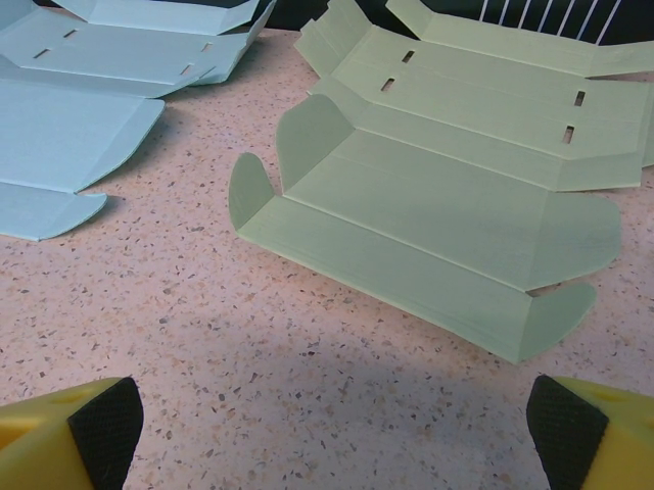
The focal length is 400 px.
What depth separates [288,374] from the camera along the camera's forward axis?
7.06 inches

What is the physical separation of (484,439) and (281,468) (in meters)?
0.083

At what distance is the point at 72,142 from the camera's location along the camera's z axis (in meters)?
0.285

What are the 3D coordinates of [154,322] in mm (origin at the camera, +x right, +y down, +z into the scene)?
(-85, 36, 195)

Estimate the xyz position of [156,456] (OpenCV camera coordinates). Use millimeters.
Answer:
(-68, 82, 157)

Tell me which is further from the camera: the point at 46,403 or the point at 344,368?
the point at 344,368

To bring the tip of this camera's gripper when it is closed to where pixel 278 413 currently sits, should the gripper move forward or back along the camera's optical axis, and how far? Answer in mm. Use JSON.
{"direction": "forward", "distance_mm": 75}

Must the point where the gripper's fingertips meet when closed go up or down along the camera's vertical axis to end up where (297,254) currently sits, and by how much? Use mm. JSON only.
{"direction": "up", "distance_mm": 32}

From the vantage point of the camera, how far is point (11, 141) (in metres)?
0.287

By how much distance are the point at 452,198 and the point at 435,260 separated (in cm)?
5.4

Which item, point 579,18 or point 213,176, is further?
point 579,18

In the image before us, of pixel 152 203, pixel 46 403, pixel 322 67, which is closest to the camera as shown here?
pixel 46 403

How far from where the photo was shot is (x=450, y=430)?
6.47 inches

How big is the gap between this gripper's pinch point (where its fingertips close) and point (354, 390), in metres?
0.087

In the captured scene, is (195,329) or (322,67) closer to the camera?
(195,329)

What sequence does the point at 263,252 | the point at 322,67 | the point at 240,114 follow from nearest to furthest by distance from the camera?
1. the point at 263,252
2. the point at 240,114
3. the point at 322,67

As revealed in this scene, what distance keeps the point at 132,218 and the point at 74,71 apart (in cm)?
21.1

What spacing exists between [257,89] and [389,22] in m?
0.156

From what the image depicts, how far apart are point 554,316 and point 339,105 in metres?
0.213

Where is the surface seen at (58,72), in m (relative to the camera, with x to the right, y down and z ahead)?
(-0.240, -0.157, 0.353)

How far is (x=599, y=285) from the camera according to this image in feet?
0.715

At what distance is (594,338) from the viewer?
192mm

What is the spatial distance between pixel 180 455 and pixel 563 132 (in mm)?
318

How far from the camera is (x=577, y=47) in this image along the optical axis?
0.336m

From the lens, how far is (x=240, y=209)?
0.210 meters

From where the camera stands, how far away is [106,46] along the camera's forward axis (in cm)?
38.7

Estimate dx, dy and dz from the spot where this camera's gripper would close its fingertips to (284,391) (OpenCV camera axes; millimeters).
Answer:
(-21, 28, 81)
